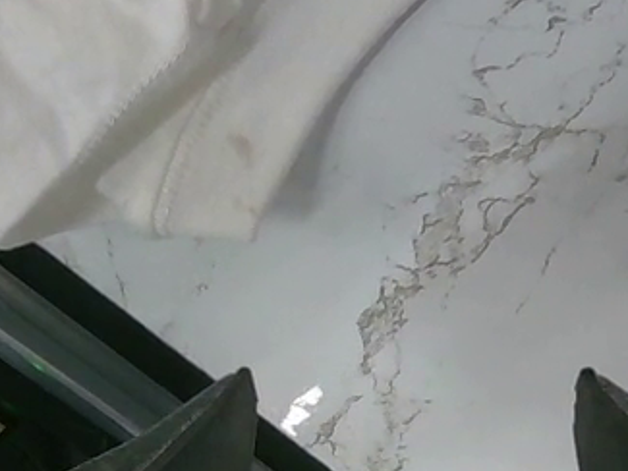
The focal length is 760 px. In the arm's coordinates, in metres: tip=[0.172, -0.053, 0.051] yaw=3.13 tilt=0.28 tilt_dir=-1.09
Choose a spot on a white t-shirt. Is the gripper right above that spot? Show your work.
White t-shirt: at (122, 18)
Spot straight below the gripper: (437, 273)
Offset right in the image ≈ -0.058 m
Offset up in the image ≈ 0.063 m
Image right, in the arm's axes = (cos(yaw), sin(yaw)) = (cos(3.13), sin(3.13)) = (-1.000, 0.012)
Image up, in the arm's axes = (-sin(yaw), cos(yaw)) = (-0.012, -1.000)
Move = offset right × image right + offset up × image up = -0.058 × (-1.000, 0.012) + 0.063 × (-0.012, -1.000) = (0.057, -0.064) m
Goal = tip + move = (0.172, -0.053) + (0.057, -0.064) = (0.229, -0.117) m
Length of the move = √(0.057² + (-0.064)²) = 0.086 m
Lined up (within 0.02 m)? 0.086 ≥ 0.02, so no
